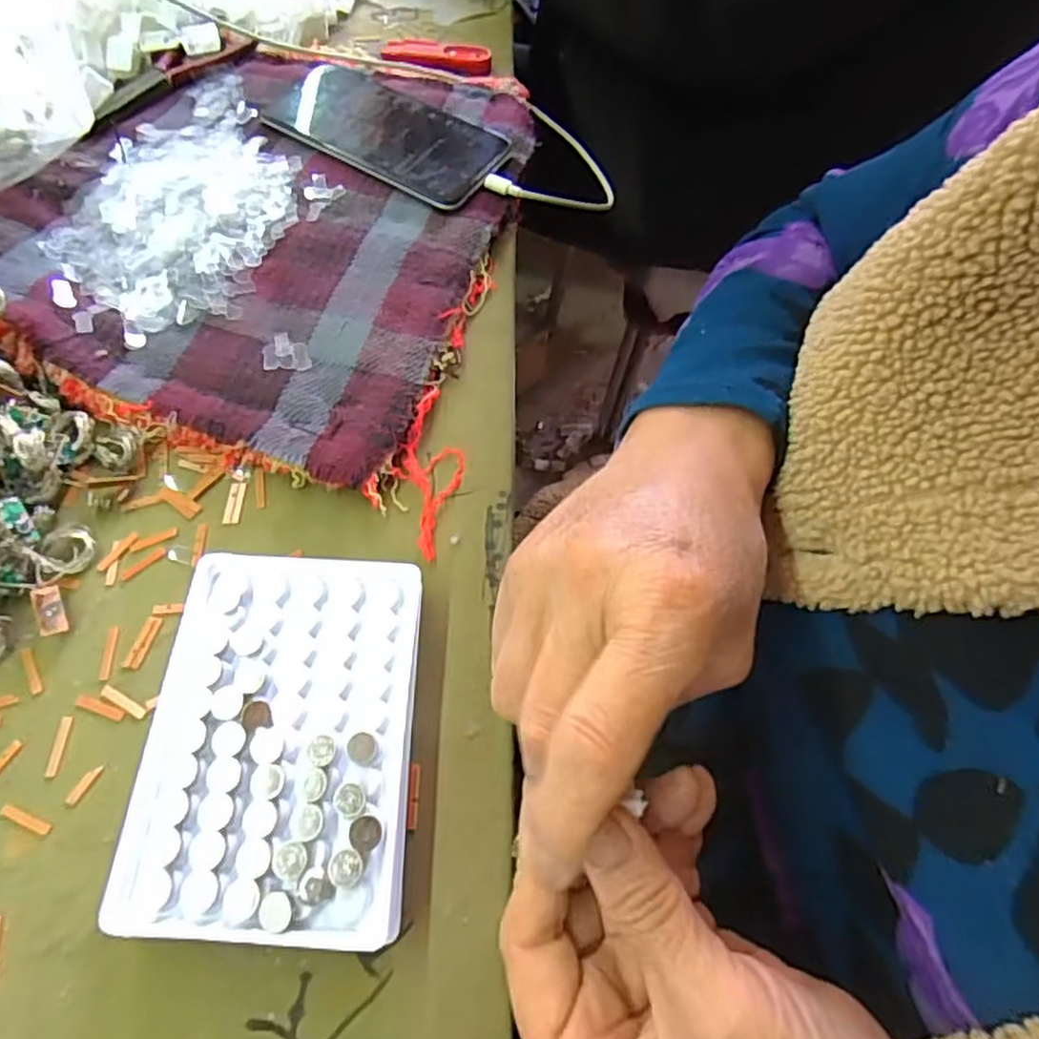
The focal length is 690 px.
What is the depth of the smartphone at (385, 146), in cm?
45.8
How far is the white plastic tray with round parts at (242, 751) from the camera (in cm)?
26.6
